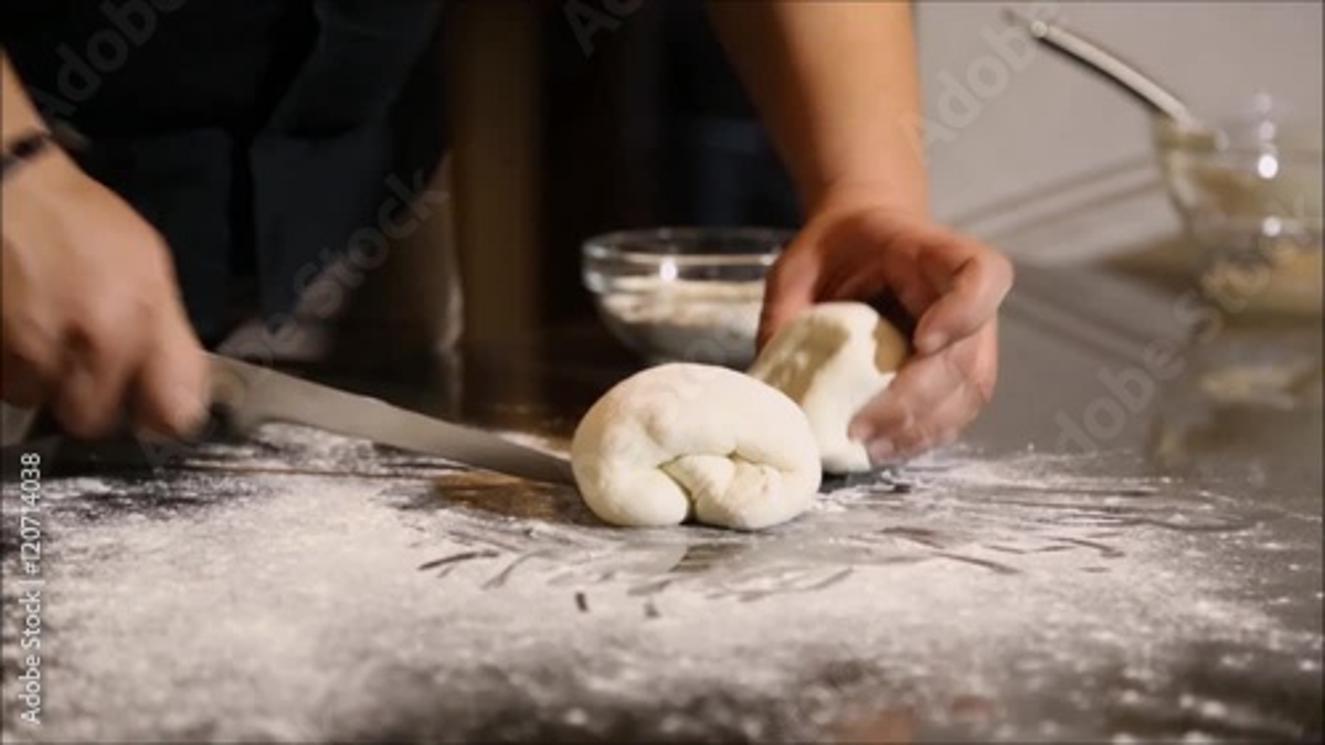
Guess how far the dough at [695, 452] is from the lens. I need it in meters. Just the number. 1.15
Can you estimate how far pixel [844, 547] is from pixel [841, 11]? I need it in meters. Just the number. 0.43
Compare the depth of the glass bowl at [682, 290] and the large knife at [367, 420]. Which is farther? glass bowl
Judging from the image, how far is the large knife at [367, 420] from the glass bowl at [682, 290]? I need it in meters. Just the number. 0.35
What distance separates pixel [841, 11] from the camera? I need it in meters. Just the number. 1.46
